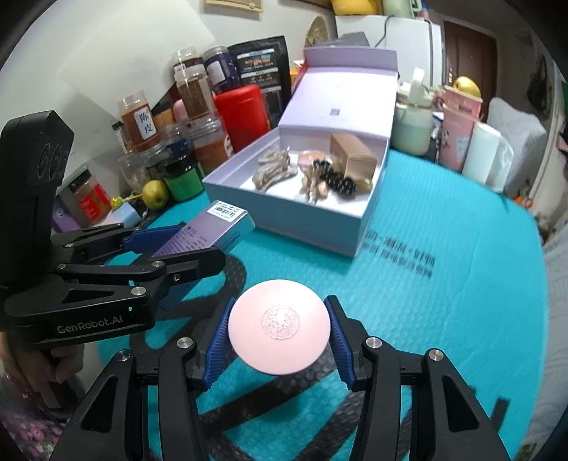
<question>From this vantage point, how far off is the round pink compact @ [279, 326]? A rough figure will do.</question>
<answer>10cm.</answer>
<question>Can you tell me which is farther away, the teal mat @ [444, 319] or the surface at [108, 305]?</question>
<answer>The teal mat @ [444, 319].</answer>
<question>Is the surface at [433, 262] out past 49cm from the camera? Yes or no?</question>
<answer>No.</answer>
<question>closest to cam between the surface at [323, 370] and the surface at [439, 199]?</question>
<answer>The surface at [323, 370].</answer>
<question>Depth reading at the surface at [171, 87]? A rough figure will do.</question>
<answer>35cm.</answer>
